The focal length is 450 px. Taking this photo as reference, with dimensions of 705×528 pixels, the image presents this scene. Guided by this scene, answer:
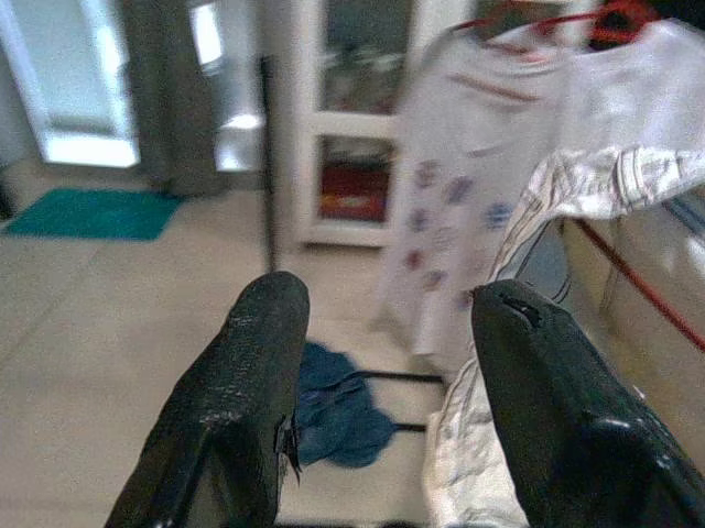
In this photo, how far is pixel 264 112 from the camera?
65.2 centimetres

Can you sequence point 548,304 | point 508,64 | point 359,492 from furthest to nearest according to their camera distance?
1. point 359,492
2. point 508,64
3. point 548,304

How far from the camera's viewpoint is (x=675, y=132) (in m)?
0.552

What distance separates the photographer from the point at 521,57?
0.574 metres

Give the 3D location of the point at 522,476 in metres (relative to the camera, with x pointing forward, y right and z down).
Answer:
(0.077, 0.029, 0.037)

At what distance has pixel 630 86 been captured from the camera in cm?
56.4

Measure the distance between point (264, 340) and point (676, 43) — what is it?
668 mm

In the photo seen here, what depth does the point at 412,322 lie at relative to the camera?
92.5 centimetres

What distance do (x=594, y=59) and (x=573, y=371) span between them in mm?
649

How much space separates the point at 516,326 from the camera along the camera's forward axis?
0.257 feet

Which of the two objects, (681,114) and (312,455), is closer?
(681,114)

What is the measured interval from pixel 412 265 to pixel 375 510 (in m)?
0.468

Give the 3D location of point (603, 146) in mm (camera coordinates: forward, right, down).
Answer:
(535, 297, -142)

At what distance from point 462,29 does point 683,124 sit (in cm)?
31.0

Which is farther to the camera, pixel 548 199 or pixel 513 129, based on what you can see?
pixel 513 129

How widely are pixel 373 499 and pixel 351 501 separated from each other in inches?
1.67

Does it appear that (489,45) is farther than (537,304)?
Yes

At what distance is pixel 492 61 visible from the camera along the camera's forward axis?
1.973 ft

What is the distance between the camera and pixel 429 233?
0.796 meters

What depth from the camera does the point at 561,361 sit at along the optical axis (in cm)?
6.7

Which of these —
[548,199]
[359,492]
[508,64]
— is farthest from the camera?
[359,492]

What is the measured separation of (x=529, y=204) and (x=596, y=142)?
19.0cm

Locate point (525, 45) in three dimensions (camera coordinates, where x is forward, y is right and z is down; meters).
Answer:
(0.576, 0.219, -0.286)
